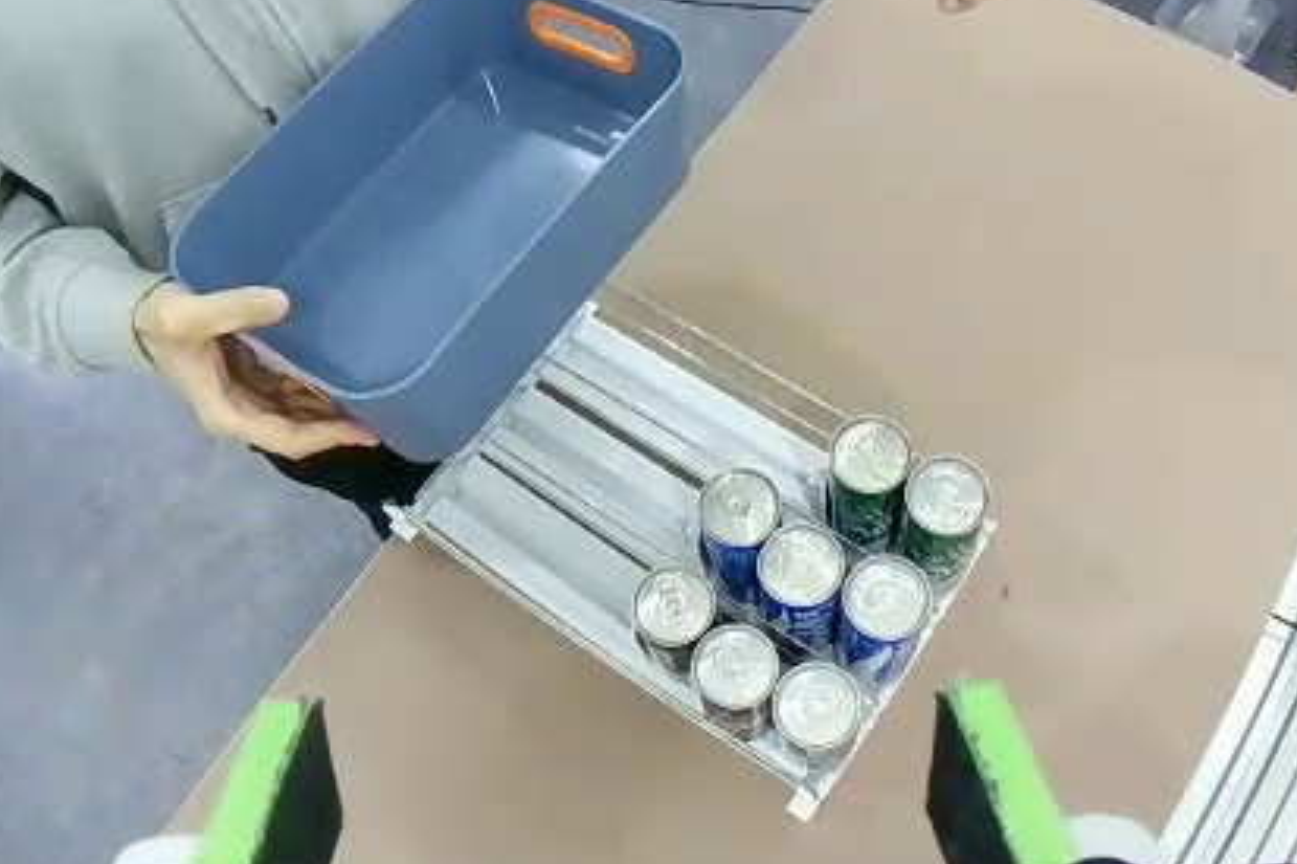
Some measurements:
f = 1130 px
<question>How much is the width of the blue bin at (453, 193)? (in metres)</question>
<answer>That'd be about 0.287m.</answer>
<question>which one is more distant the rack at (573, 494) or the blue bin at (453, 193)</question>
<answer>I think the rack.</answer>
<question>Measure how far the rack at (573, 494) and the blue can at (802, 563) are from each other. (in metres)</question>
<answer>0.240m or so.</answer>
